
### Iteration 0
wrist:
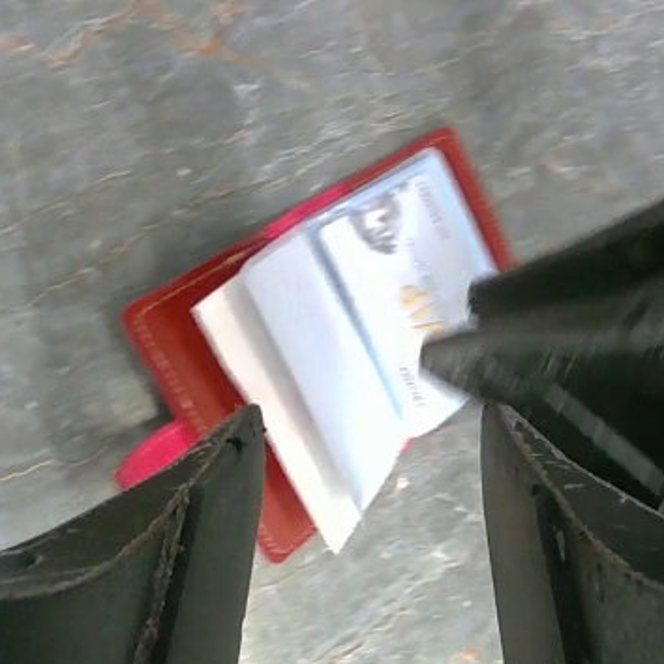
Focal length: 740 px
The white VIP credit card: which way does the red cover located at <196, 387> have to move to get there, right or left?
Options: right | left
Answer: right
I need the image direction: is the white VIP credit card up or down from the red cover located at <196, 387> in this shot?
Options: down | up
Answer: up

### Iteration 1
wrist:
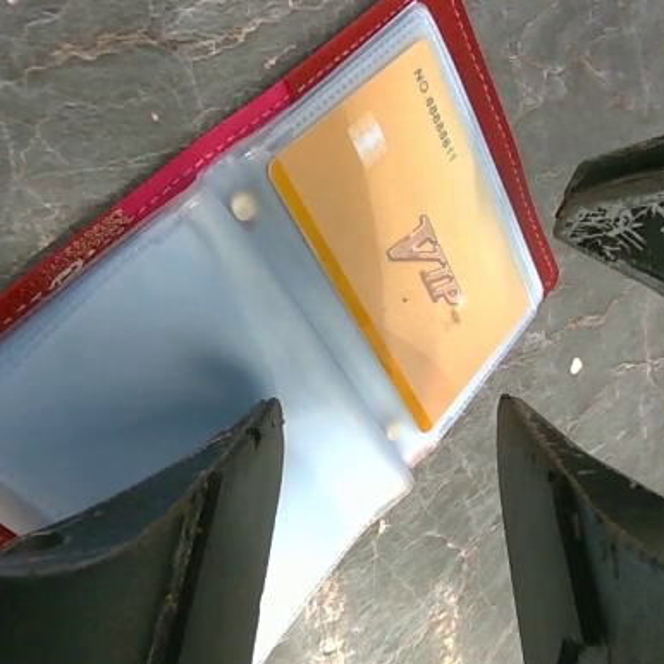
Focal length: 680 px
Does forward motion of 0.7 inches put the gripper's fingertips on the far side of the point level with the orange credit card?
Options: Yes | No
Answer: No
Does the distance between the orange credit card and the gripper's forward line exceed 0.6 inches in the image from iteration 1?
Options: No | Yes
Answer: Yes
